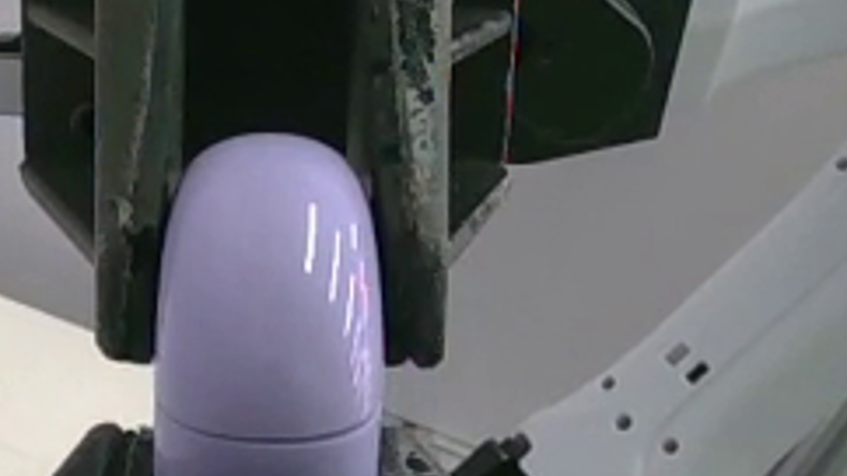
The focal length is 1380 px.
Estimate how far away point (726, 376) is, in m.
0.46
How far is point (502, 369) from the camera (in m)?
0.81
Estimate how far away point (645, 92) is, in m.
0.32
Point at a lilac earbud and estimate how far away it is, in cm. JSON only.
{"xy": [267, 344], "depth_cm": 11.5}
